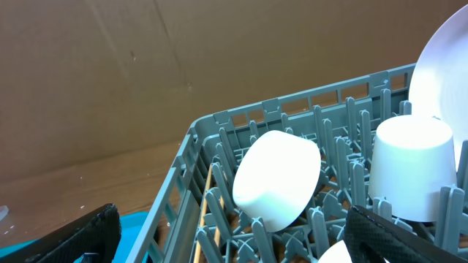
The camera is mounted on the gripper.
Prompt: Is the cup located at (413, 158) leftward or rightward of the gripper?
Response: right

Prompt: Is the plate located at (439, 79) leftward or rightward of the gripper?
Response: right

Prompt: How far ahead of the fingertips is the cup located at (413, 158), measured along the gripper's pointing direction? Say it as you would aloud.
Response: four inches

